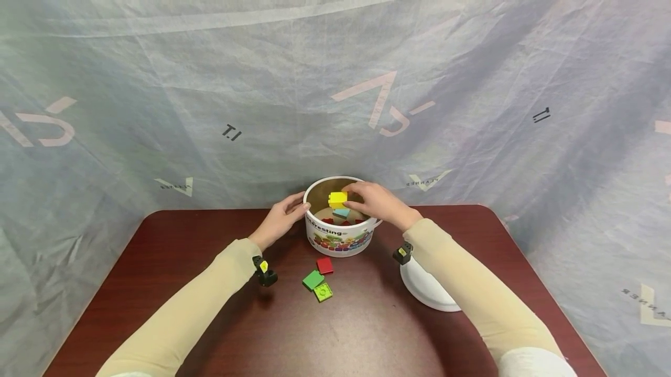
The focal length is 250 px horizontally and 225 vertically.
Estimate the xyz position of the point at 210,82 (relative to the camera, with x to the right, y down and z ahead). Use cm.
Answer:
(-19.1, -18.1, 38.1)

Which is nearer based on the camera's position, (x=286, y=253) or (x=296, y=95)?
(x=296, y=95)

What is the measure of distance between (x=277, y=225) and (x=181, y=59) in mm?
336

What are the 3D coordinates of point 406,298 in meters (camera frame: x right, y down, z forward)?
(0.159, 0.269, 0.545)

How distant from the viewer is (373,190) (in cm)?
49.2

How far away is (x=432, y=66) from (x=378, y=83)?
89mm

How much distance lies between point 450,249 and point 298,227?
0.40 metres

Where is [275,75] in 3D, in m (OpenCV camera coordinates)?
(-0.090, -0.191, 0.380)

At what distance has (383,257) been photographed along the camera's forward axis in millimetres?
615

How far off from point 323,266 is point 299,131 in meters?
0.34

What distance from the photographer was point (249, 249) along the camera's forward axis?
1.439 feet

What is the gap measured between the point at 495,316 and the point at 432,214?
392mm

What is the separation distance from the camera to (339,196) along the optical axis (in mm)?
560

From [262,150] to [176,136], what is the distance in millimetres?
158

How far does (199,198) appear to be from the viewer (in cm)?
66.7

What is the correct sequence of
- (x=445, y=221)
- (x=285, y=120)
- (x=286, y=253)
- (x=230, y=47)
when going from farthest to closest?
(x=445, y=221) → (x=286, y=253) → (x=285, y=120) → (x=230, y=47)

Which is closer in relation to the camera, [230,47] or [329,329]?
[230,47]

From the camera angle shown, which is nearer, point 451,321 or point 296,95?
point 296,95

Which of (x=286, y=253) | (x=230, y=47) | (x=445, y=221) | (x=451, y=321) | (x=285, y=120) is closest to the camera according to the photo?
(x=230, y=47)

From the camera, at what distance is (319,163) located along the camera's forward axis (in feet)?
1.87

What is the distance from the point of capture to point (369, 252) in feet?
2.06

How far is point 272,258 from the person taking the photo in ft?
1.97

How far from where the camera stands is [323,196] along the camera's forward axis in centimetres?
67.0
